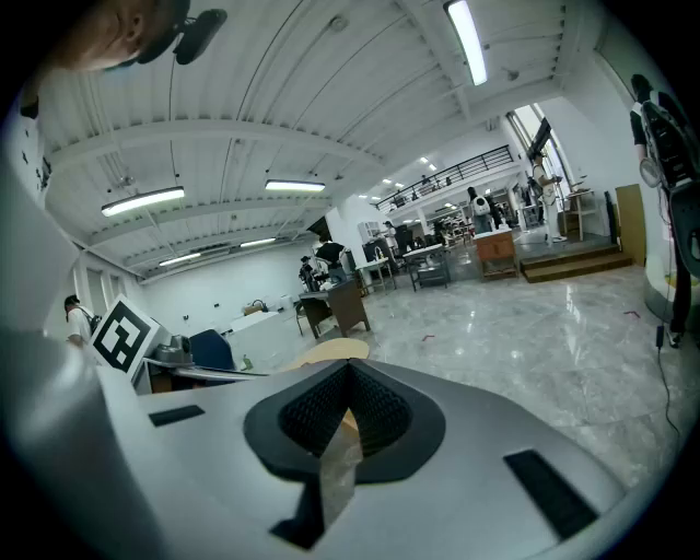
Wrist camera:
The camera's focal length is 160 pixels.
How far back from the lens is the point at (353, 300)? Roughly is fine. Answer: Around 2.06 metres.
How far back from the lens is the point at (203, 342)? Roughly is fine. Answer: Around 1.12 metres.
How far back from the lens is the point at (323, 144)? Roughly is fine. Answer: Around 1.96 metres.
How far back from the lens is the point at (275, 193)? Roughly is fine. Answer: Around 3.14 metres.
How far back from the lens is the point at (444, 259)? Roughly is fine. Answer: Around 2.82 metres.
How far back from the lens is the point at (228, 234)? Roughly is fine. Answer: Around 3.94 metres.
